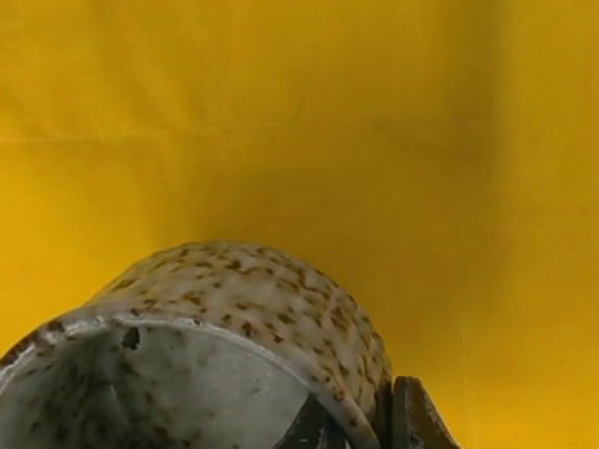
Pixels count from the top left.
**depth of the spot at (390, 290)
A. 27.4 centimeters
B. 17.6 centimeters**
B. 17.6 centimeters

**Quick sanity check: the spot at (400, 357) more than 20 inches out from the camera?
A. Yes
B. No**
B. No

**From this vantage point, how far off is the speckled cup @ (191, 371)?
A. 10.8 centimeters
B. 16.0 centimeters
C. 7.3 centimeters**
B. 16.0 centimeters

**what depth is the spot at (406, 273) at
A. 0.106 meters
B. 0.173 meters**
B. 0.173 meters

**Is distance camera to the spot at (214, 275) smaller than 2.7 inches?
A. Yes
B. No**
B. No

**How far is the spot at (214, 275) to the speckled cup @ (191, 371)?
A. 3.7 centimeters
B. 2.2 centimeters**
A. 3.7 centimeters

